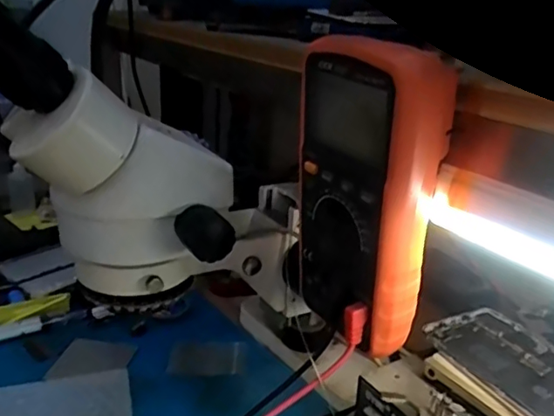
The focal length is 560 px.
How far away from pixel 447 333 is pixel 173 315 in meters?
0.29

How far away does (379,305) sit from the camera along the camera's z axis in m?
0.32

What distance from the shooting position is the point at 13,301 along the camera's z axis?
57.2cm

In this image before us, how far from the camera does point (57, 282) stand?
596 mm

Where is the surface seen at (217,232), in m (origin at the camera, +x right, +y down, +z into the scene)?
(-0.038, 0.016, 0.365)

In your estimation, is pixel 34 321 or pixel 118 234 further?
pixel 34 321

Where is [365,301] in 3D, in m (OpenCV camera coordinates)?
(0.051, 0.054, 0.324)

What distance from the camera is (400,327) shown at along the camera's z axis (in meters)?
0.33

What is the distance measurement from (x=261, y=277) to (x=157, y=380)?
145 millimetres

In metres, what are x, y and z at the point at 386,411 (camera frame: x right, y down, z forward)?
(0.074, 0.136, 0.376)

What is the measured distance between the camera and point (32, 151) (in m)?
0.32

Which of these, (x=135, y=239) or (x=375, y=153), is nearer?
(x=375, y=153)

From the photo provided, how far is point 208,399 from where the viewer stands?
492mm

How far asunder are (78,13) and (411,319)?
67.7 centimetres

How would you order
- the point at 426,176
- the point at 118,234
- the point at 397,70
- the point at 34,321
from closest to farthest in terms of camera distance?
1. the point at 397,70
2. the point at 426,176
3. the point at 118,234
4. the point at 34,321

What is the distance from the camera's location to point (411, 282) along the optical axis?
1.058 ft

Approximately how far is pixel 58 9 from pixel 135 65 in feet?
0.59

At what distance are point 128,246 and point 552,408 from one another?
279 mm

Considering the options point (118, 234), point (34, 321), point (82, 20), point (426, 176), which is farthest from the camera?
point (82, 20)

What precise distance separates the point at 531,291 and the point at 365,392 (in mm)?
167

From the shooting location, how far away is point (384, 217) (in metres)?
0.30

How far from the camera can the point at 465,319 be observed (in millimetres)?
424

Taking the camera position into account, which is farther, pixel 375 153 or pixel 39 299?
pixel 39 299
